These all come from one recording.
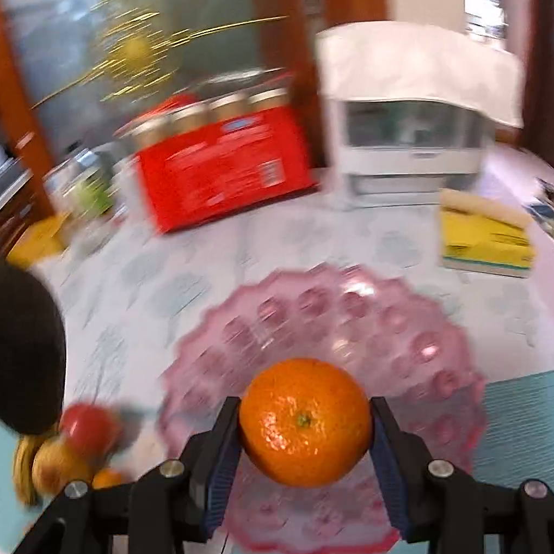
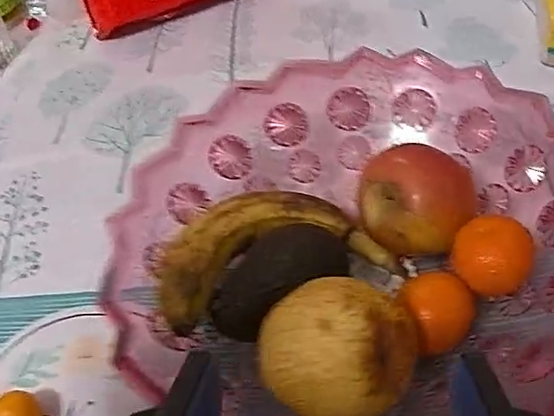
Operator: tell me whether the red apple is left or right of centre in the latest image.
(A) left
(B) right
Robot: B
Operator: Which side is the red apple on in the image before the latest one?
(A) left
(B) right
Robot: A
